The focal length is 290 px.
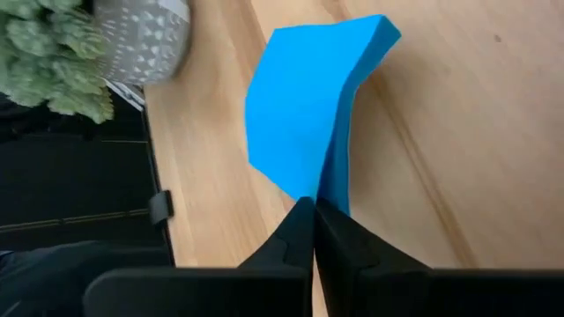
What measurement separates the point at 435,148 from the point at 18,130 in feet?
1.868

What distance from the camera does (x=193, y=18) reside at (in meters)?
0.221

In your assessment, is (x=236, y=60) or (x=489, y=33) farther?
(x=236, y=60)

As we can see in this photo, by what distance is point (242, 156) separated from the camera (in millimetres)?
173

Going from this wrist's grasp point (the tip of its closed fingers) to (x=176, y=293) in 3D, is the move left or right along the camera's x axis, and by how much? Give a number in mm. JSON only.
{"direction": "left", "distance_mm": 24}

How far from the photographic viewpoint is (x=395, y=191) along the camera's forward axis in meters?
0.103

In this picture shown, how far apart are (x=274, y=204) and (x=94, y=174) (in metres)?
1.677

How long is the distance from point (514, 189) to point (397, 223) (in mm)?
37

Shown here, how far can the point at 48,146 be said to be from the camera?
1426mm

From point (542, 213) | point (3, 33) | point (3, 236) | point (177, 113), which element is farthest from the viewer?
point (3, 236)

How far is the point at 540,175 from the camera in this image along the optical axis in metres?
0.074

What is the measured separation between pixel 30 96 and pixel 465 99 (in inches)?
9.91

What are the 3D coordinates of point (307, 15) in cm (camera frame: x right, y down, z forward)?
(1.1, -6.8, 13.4)

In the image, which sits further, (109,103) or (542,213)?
(109,103)

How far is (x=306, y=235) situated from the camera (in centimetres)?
7.3

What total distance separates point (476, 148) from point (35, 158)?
182.4cm

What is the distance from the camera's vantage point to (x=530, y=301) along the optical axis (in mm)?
35

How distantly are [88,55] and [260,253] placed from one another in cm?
16.8

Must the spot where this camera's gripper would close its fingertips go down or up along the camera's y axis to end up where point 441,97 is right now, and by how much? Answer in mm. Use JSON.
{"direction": "up", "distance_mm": 39}

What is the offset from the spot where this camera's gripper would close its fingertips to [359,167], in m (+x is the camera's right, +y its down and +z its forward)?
(0.020, -0.015, 0.005)

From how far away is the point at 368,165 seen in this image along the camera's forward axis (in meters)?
0.111

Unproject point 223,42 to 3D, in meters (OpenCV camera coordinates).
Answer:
(-0.040, -0.078, 0.189)

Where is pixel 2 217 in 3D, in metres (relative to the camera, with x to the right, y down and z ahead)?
(-1.270, 0.262, 1.276)

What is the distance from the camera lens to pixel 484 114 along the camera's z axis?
0.272 ft

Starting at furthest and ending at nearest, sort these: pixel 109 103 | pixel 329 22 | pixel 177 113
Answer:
pixel 177 113 → pixel 109 103 → pixel 329 22

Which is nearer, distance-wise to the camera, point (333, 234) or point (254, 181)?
point (333, 234)

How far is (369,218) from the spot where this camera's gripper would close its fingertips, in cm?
2.4
